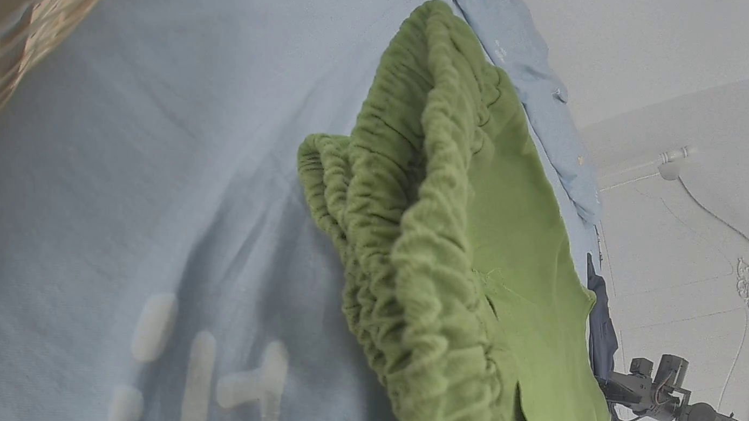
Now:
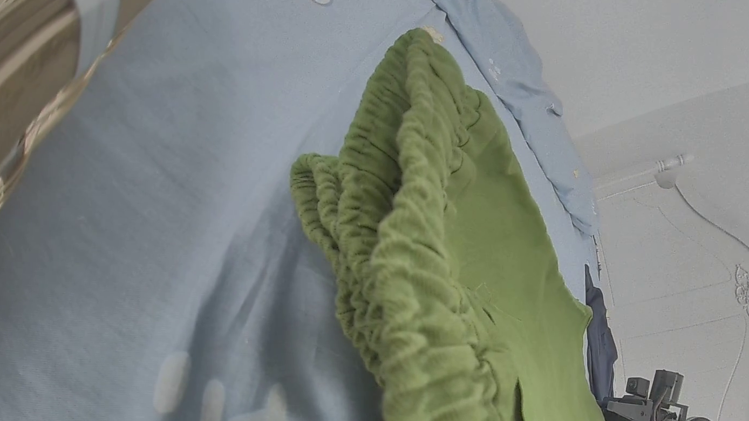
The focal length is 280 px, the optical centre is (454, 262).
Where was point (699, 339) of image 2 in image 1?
[700, 331]
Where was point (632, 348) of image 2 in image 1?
[632, 339]
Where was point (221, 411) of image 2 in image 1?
[210, 368]
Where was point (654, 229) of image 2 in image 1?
[657, 220]
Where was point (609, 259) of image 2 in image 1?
[610, 249]
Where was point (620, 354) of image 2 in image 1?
[620, 344]
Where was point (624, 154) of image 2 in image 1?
[627, 145]
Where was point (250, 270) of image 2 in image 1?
[252, 215]
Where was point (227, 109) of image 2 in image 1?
[236, 54]
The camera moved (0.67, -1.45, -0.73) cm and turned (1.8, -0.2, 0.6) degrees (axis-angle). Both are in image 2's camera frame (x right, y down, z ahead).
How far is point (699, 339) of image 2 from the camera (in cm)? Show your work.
Same point in image 1: (700, 331)
Lens distortion: too large to triangulate
Depth ≈ 75.0 cm
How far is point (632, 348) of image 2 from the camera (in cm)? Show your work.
Same point in image 1: (632, 339)
Lens distortion: too large to triangulate
Depth ≈ 88.8 cm
